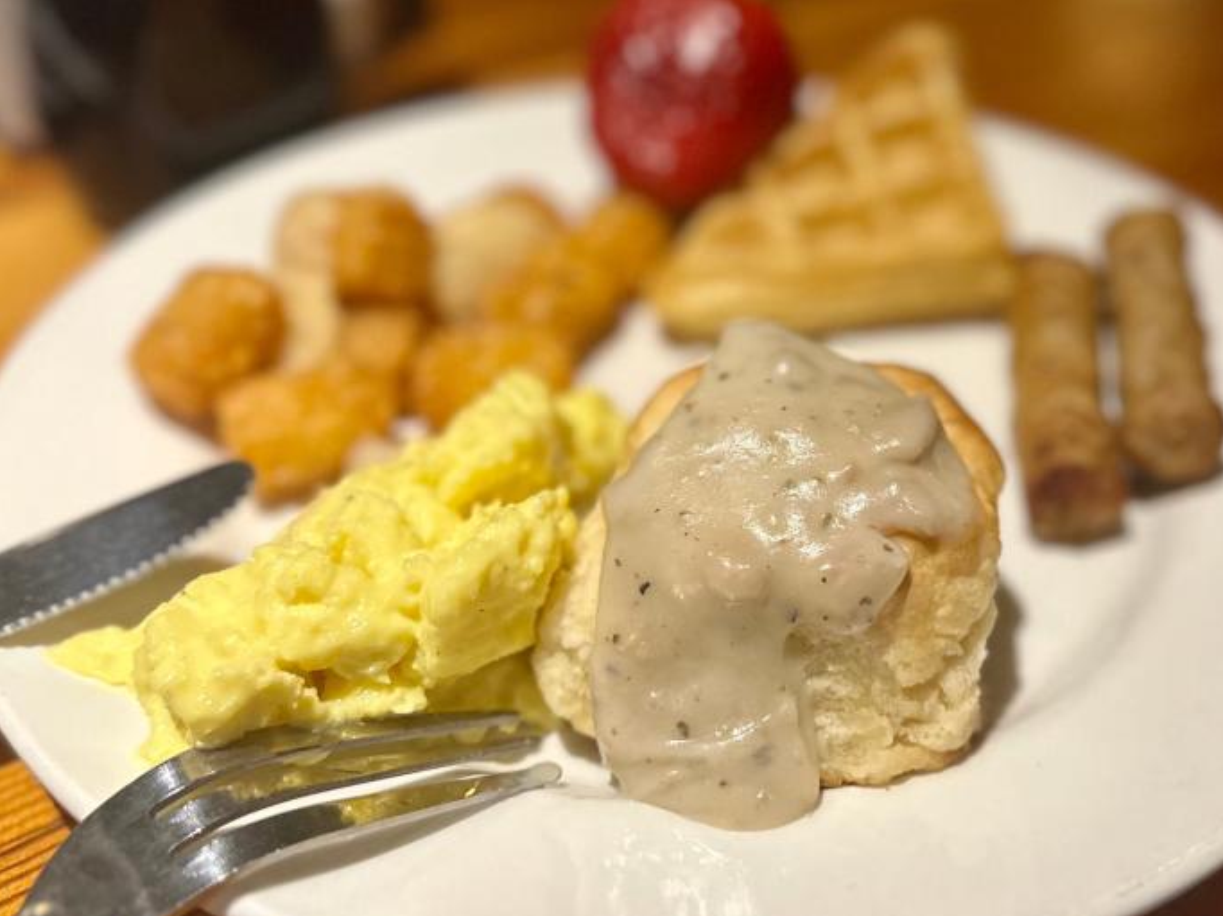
Next: the white plate in background at 859,881 or the strawberry at 687,85, which is closer to the camera?
A. the strawberry
B. the white plate in background
B. the white plate in background
Which is the more faraway one, the scrambled egg at 379,587 or the waffle at 852,212?
A. the scrambled egg
B. the waffle
B. the waffle
What distance separates the scrambled egg at 379,587 from the strawberry at 687,85?
A. 17 centimetres
B. 9 centimetres
C. 30 centimetres
D. 53 centimetres
A. 17 centimetres
